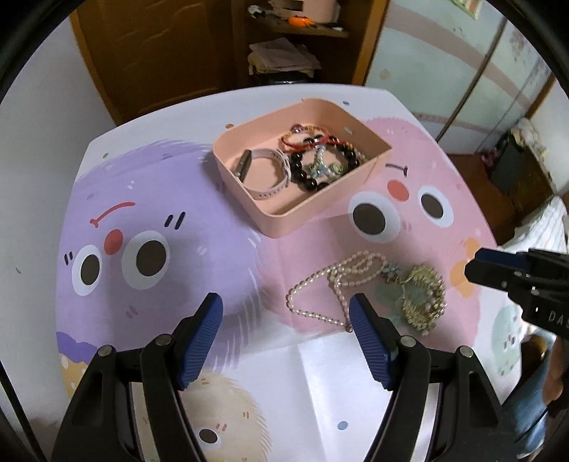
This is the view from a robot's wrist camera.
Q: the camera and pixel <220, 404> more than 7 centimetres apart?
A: Yes.
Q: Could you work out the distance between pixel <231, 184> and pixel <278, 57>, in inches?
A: ~38.0 inches.
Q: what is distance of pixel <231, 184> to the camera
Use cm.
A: ~21.4 centimetres.
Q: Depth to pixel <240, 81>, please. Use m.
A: ~1.068 metres.
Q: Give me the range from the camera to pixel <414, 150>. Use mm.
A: ~293 millimetres.
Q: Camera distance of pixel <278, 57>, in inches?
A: ~29.7 inches.
